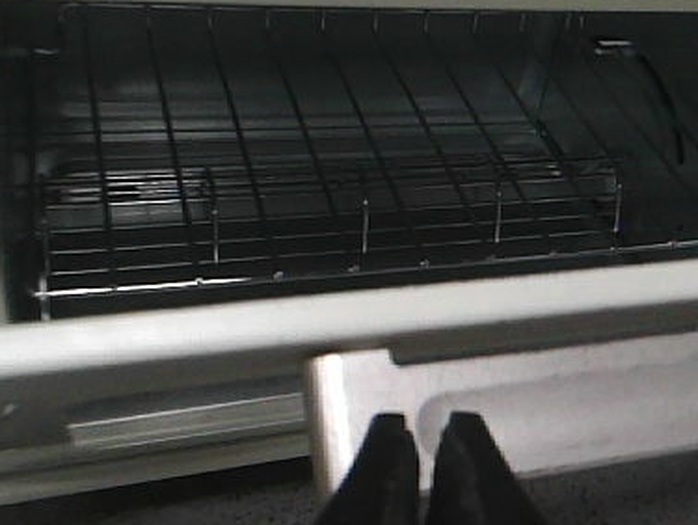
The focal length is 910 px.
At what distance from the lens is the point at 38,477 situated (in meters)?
0.284

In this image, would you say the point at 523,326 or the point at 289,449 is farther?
the point at 289,449

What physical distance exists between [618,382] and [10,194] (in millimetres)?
158

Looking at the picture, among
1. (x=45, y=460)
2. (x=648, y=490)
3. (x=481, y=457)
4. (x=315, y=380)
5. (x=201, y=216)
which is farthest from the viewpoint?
(x=201, y=216)

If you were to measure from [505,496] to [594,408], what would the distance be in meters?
0.100

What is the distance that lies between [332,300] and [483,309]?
0.029 metres

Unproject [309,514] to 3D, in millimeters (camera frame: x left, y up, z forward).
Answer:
(13, -88, 329)

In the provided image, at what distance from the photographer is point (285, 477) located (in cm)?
34.0

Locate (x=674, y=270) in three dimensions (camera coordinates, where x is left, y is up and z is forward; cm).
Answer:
(-6.9, -0.2, 19.0)

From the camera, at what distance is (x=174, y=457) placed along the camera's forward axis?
29.3 cm

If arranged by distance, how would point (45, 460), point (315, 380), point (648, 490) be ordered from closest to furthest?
1. point (315, 380)
2. point (45, 460)
3. point (648, 490)

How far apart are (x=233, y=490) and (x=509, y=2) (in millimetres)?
200

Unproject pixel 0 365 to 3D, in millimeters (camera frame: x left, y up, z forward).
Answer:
(56, -17, 157)

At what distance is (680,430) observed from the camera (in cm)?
18.7

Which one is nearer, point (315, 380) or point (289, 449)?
point (315, 380)

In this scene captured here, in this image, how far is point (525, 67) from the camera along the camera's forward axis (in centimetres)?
46.6

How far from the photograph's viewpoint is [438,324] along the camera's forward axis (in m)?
0.176

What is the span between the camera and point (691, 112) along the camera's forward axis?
1.231ft

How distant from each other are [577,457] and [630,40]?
0.279m

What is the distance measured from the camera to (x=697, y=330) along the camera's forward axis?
199 millimetres

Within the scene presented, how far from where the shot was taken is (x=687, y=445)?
0.187 metres

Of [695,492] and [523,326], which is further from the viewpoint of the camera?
[695,492]

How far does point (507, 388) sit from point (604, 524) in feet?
0.613
